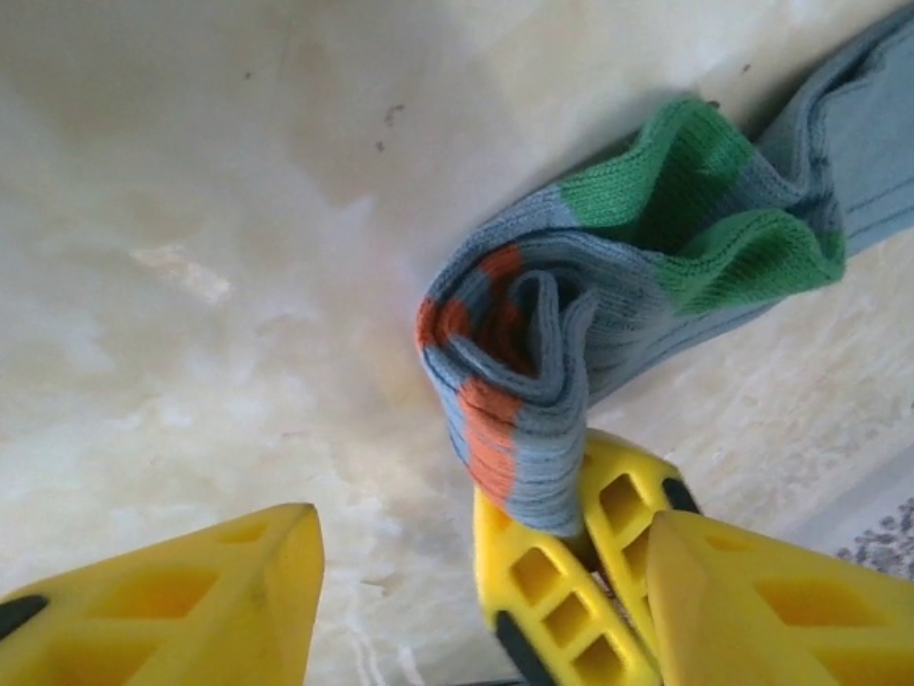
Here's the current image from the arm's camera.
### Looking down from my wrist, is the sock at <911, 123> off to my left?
no

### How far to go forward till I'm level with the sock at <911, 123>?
102 millimeters along the approach axis.

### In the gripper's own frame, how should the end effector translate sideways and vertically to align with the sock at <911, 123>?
The gripper should go 114 millimeters to the right and 46 millimeters up.

